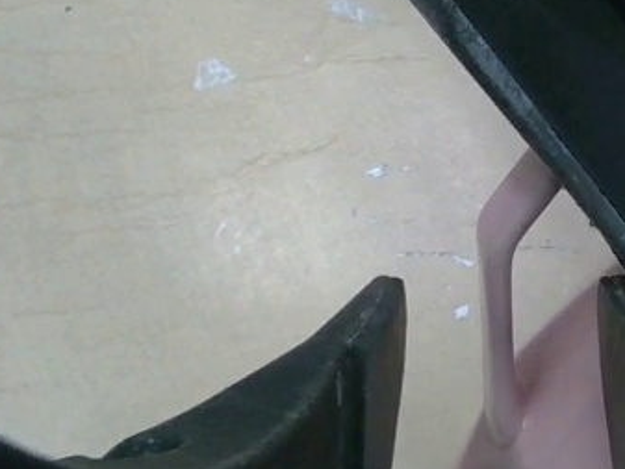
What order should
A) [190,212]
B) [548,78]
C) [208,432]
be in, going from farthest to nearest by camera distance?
1. [190,212]
2. [548,78]
3. [208,432]

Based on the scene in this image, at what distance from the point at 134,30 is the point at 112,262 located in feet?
0.360

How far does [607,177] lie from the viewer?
0.383 ft

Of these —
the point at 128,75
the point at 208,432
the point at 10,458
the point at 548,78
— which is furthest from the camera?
the point at 128,75

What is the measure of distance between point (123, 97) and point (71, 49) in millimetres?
34

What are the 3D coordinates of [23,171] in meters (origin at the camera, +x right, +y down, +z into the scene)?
(-0.111, -0.026, 0.354)

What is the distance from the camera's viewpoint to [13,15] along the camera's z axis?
38.6 cm

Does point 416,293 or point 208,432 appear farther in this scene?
point 416,293

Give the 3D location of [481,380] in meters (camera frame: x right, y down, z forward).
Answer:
(0.065, 0.057, 0.308)

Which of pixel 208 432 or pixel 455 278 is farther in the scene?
pixel 455 278

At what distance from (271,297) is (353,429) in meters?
0.234

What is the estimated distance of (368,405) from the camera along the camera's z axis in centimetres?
10.1

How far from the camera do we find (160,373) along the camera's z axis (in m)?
0.317

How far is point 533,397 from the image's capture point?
0.155m

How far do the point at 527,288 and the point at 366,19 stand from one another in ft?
0.490

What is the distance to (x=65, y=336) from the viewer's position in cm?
32.6

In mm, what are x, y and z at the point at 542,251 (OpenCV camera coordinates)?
(96, 7, 329)

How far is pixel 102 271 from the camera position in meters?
0.335

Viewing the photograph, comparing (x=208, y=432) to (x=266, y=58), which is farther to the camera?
(x=266, y=58)

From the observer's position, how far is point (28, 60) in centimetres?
37.6

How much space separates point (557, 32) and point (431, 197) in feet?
0.771

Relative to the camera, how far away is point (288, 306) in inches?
12.78

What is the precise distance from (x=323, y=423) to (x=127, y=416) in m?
0.240
